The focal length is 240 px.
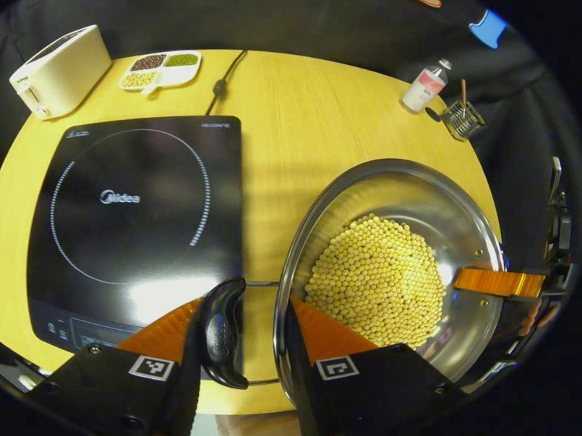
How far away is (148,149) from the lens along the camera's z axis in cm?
21.1

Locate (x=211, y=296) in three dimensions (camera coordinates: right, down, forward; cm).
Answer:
(-4.4, 5.2, 12.0)

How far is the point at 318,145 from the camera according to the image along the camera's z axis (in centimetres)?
33.5

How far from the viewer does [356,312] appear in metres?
0.194

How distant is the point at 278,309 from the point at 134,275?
0.145 meters

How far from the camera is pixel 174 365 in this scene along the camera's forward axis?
0.062 meters

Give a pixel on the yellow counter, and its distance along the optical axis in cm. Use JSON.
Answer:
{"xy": [304, 122], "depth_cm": 34.6}

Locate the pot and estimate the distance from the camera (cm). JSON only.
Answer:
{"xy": [398, 259], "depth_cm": 22.5}

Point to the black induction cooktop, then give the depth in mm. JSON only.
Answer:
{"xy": [137, 216], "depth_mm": 190}

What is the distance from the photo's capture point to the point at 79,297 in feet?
0.474

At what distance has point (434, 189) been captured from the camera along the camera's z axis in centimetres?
20.9

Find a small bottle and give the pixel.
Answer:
[425, 87]

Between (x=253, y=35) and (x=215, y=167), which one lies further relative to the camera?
(x=253, y=35)

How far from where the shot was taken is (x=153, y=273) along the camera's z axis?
180mm

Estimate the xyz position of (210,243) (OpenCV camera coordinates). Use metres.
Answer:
(-0.075, 0.028, 0.206)

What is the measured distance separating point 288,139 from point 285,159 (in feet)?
0.134

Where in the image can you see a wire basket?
(463, 120)

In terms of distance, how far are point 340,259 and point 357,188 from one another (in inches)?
3.02

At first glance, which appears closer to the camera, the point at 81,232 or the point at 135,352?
the point at 135,352

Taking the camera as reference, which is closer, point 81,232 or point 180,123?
point 81,232

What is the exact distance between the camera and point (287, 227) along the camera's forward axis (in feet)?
0.920

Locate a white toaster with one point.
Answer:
(61, 71)

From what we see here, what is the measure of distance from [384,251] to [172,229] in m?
0.213
